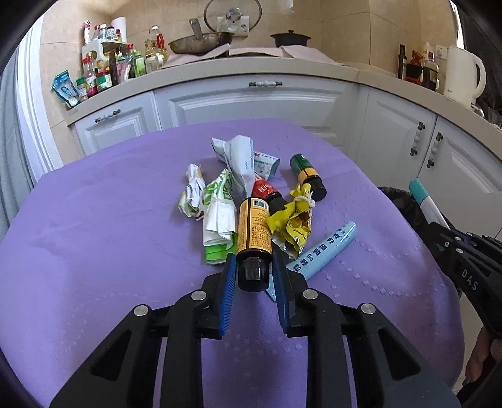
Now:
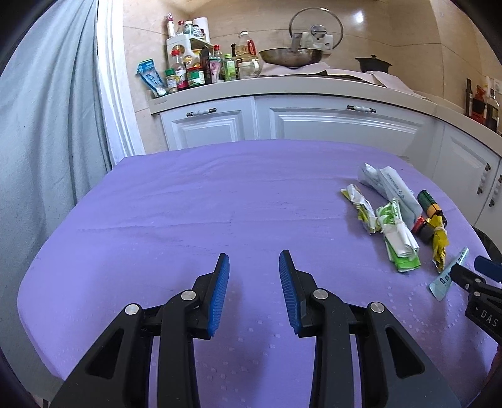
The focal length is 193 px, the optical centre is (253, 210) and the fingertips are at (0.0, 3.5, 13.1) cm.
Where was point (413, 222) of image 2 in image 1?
[242, 197]
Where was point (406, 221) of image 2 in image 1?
[234, 197]
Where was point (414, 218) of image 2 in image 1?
[243, 192]
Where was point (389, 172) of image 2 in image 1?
[232, 142]
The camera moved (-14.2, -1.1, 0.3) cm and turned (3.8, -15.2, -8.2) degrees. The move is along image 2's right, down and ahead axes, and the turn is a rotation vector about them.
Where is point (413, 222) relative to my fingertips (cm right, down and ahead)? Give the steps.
In image 1: (242, 197)
Lens distortion: too large to triangulate
Estimated depth ≈ 15.9 cm
Right of the camera ≈ 17.7 cm
Down from the camera ≈ 1.2 cm
Offset = (right, down, depth) - fingertips = (17.7, 1.2, 15.9) - (0.0, 3.5, 13.1) = (17.7, -2.3, 2.8) cm
Between the fingers? no
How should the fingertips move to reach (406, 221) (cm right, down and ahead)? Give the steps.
In image 1: (234, 197)
Lens distortion: too large to triangulate
Estimated depth ≈ 16.6 cm
Right of the camera ≈ 17.1 cm
Down from the camera ≈ 1.1 cm
Offset = (right, down, depth) - fingertips = (17.1, 1.1, 16.6) - (0.0, 3.5, 13.1) = (17.1, -2.4, 3.5) cm
Between the fingers? no
